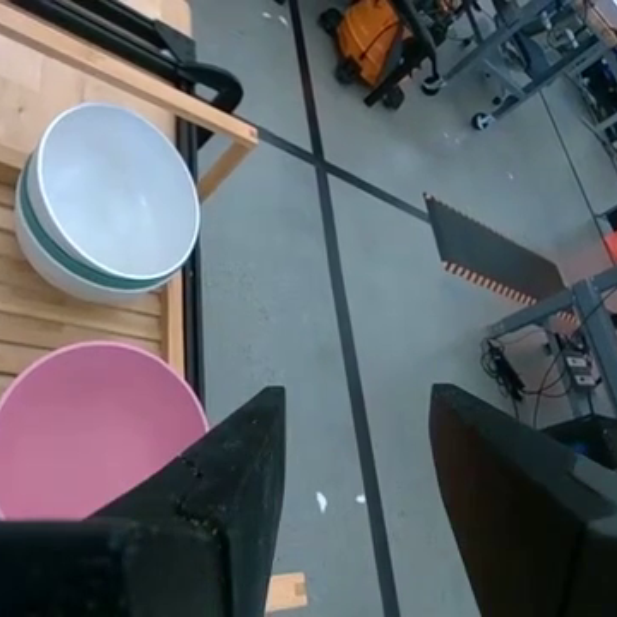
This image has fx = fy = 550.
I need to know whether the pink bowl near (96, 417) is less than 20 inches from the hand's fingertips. yes
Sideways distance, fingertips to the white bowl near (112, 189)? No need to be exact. left: 7 inches
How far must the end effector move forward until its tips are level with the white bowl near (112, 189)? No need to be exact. approximately 15 inches
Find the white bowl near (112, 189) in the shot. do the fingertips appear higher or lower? lower
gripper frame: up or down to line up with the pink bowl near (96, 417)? down
